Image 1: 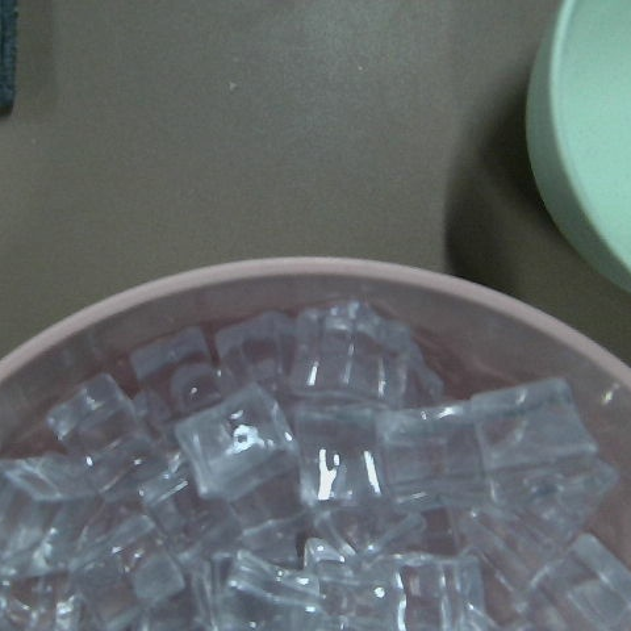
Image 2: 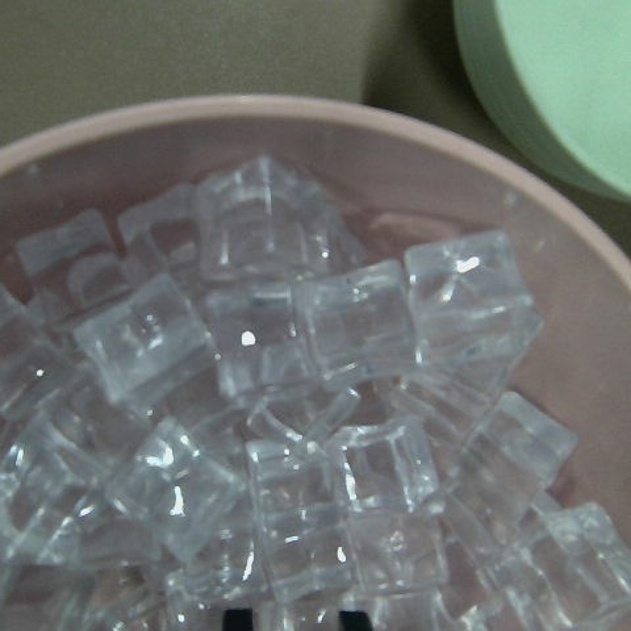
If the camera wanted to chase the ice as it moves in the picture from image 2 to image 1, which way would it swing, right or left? Left
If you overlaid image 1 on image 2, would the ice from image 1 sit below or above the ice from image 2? Below
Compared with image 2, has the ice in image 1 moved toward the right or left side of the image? Left
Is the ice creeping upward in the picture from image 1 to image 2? Yes
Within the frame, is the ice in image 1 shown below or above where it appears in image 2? Below
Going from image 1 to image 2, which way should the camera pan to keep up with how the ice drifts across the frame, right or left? Right
